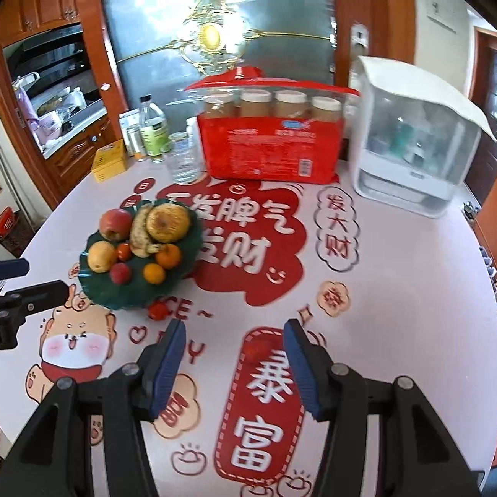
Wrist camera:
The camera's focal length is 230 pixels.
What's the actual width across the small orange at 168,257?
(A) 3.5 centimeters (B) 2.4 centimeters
(A) 3.5 centimeters
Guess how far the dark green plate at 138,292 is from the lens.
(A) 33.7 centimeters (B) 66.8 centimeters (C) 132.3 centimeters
(A) 33.7 centimeters
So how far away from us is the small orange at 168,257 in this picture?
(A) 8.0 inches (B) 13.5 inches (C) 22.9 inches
(B) 13.5 inches
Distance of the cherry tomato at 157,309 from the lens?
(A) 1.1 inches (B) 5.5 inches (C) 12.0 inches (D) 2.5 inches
(C) 12.0 inches
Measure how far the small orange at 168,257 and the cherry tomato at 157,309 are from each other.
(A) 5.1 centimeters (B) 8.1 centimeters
(B) 8.1 centimeters
